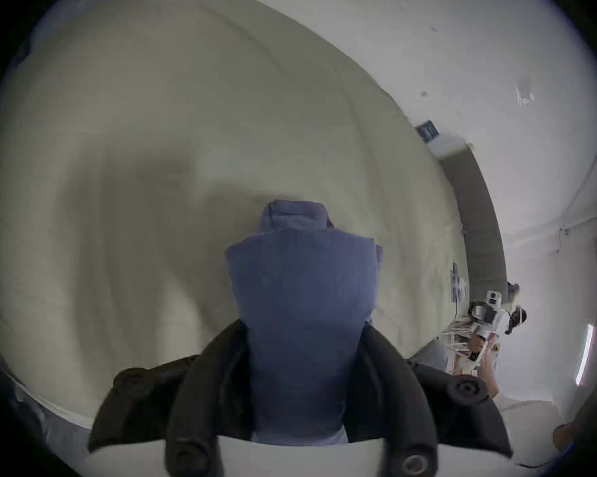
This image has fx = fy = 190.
**Need to know how much deeper point column 331, row 124 is than point column 265, row 80. Measure in centimetres. Number only.**
6.9

**Depth difference? point column 447, row 175 vs. point column 367, row 139. Measure in centimetres. Number only.**
70.9

**how far is it point column 367, row 139 to point column 265, row 80
Measure in centimetres. Number only.**
25.1

**What is the Euclidean distance between point column 331, row 124 and point column 375, row 117 in centimetres? Number only.**
28.5

**More than 27 centimetres between the camera and point column 375, row 117? (yes/no)**
yes

**distance point column 354, row 158 and point column 186, row 179
Measure in centimetres. Number only.**
27.1

**Quick one: depth of point column 186, row 179 in centimetres? Number only.**
14.2

**Distance of point column 354, row 158 from the lens in centimetres? Number only.**
30.6

